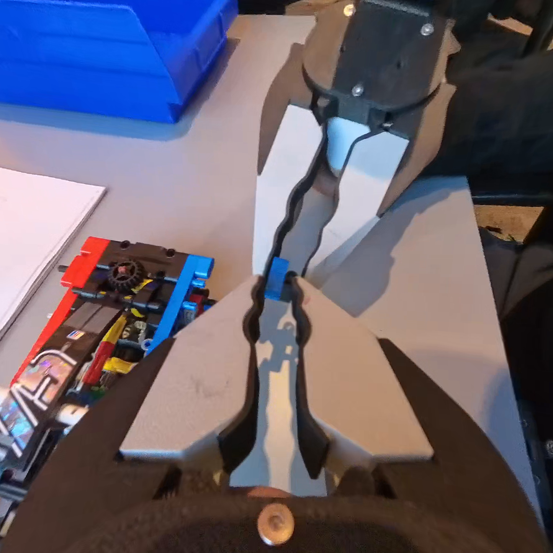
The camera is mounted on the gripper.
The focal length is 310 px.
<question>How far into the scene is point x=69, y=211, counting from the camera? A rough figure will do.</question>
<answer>approximately 11 in</answer>
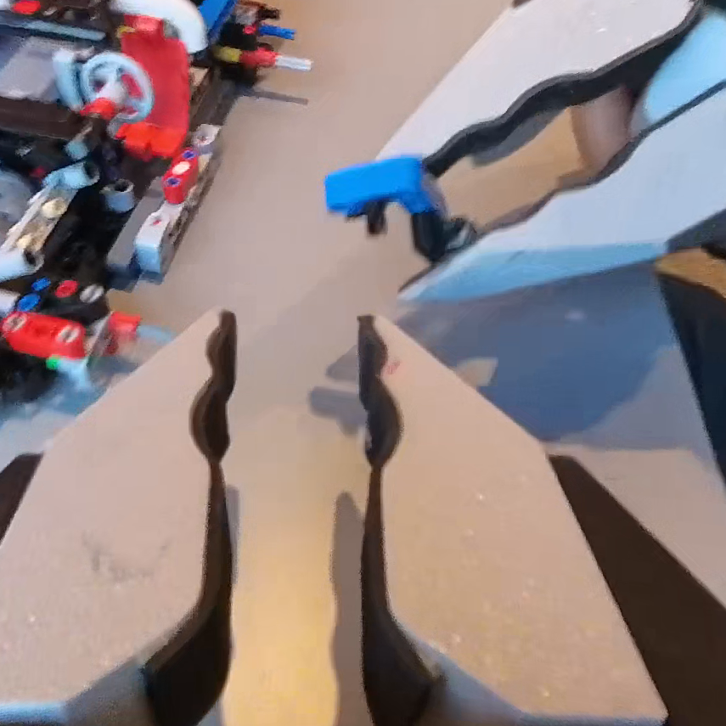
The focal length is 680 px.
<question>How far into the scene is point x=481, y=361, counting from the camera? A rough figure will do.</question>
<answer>approximately 9 in</answer>
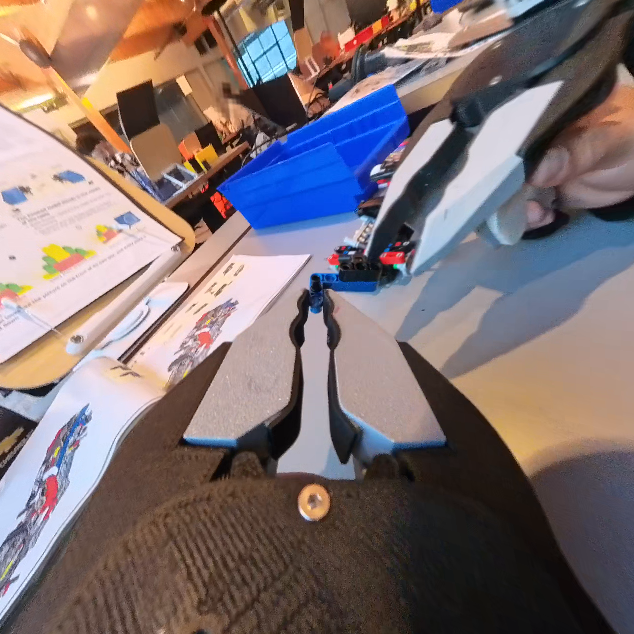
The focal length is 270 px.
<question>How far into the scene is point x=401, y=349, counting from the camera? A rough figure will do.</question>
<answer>approximately 4 in</answer>
